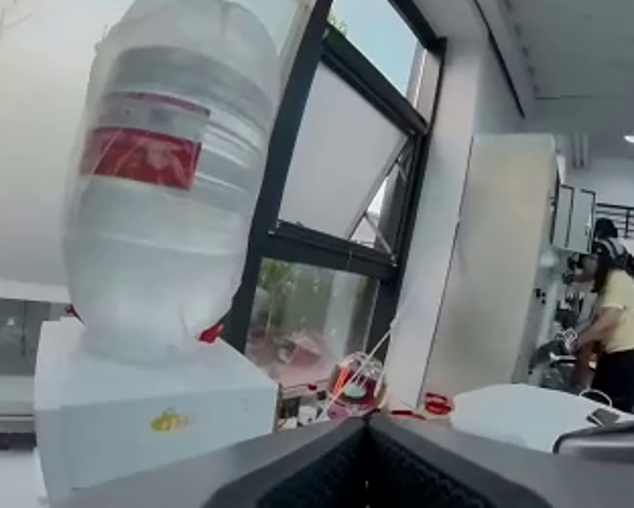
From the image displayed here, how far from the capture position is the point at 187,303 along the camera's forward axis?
368 mm

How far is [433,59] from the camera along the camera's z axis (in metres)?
1.737

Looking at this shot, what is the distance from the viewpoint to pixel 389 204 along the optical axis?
1736 millimetres

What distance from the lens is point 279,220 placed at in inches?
42.27

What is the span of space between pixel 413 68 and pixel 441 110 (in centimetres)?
36.6

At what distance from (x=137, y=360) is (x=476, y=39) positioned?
2.285 m

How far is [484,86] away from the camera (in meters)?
1.601

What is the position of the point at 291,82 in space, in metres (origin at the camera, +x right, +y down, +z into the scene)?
(-0.100, -0.597, 1.009)

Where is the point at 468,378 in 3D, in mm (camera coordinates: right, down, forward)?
(722, 608, 1292)

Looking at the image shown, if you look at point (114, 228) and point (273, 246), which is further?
point (273, 246)

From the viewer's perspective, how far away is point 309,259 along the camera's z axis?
3.995 ft

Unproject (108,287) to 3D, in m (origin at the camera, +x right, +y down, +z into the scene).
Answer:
(-0.238, 0.035, 0.323)

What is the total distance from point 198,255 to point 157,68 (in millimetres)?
221

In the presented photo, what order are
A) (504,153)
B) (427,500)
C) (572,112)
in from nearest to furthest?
(427,500) → (504,153) → (572,112)

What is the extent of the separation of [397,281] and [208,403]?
1452 mm

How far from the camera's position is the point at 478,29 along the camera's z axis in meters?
1.533

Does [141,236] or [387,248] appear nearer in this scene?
[141,236]

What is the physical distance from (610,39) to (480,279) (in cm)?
204.1

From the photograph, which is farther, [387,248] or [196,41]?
[387,248]

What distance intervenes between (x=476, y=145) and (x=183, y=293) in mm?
1634

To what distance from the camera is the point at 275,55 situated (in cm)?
41.5

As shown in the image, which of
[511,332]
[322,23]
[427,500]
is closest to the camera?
[427,500]

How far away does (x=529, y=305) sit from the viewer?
115.8 cm
